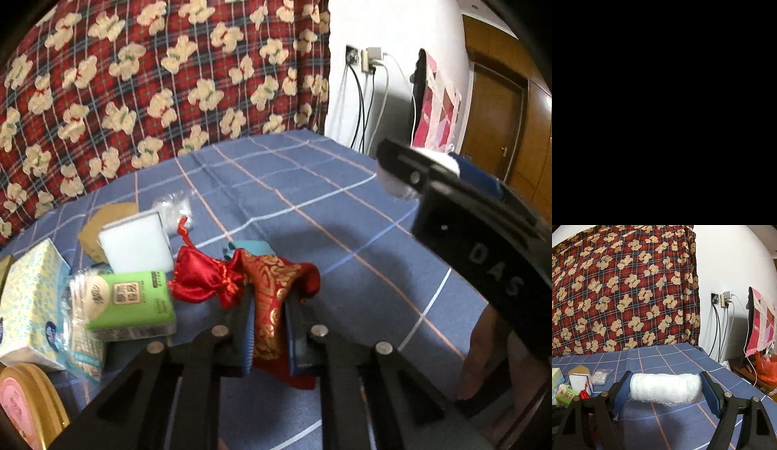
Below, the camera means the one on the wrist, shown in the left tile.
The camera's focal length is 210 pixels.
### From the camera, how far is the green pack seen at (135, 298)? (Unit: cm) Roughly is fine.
Around 12 cm.

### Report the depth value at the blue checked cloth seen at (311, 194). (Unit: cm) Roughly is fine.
Somewhere near 28 cm.

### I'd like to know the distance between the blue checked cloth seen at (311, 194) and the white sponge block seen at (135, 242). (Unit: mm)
I'd say 219 mm.

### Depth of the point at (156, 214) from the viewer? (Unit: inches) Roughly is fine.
That's 6 in.

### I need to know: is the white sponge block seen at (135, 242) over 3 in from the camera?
Yes.

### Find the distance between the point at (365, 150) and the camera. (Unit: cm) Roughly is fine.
I'd say 73 cm.

